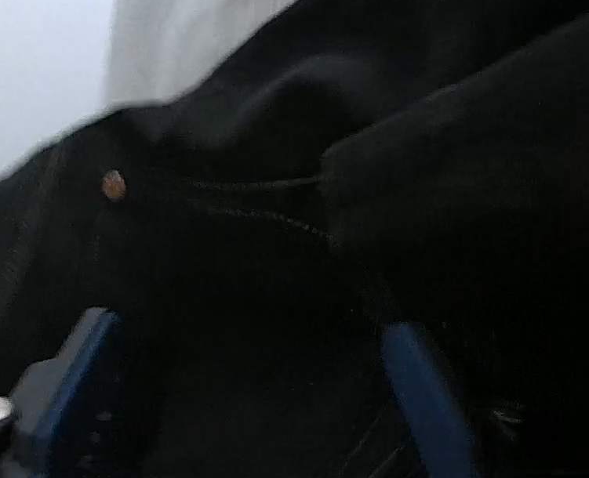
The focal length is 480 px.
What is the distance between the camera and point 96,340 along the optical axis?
3.88 inches

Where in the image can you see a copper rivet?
[113, 182]

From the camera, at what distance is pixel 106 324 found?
10.4 centimetres

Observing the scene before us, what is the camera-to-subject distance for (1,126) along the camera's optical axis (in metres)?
0.978

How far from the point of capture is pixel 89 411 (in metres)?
0.090

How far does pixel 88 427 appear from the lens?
0.087 meters

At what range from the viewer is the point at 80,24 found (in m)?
1.107

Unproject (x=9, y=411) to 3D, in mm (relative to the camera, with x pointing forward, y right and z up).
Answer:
(73, -50, -33)

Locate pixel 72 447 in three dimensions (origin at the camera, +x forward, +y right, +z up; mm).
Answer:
(78, -40, -40)

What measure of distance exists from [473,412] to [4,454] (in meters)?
0.083

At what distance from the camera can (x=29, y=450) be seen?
6.7cm

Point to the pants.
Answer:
(563, 115)

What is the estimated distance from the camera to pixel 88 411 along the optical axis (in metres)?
0.089
